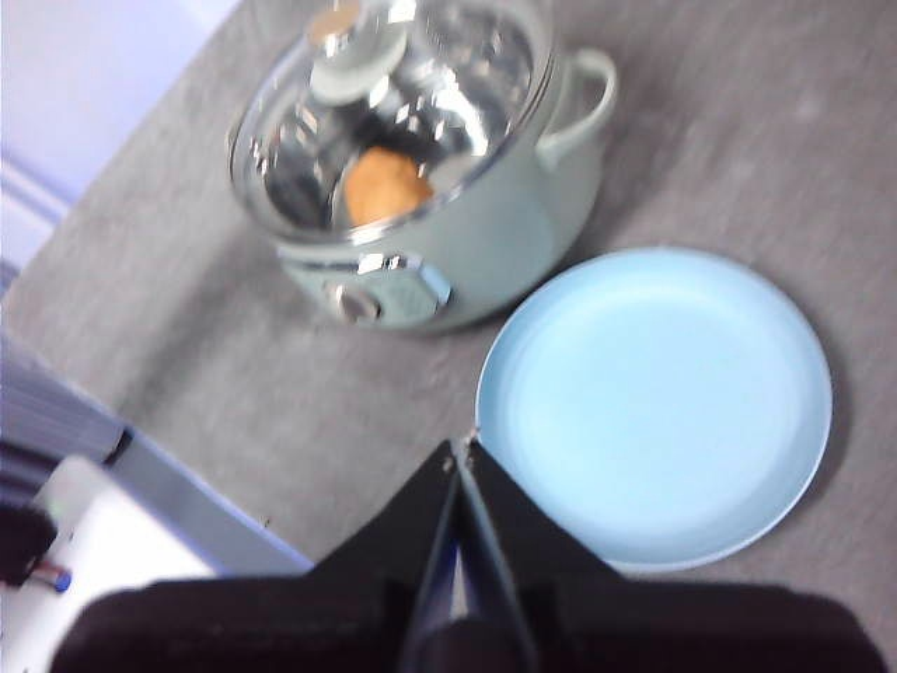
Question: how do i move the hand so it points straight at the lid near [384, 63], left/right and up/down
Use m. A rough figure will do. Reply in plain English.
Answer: 0.05 m to the left and 0.09 m up in the tool frame.

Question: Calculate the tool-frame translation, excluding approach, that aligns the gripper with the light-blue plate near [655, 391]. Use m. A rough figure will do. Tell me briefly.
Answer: You'd move 0.12 m to the right and 0.10 m down.

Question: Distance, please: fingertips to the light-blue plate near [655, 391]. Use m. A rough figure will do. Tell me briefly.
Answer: Approximately 0.29 m.

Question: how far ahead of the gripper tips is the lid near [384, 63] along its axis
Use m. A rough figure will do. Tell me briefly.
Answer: Close to 0.31 m.

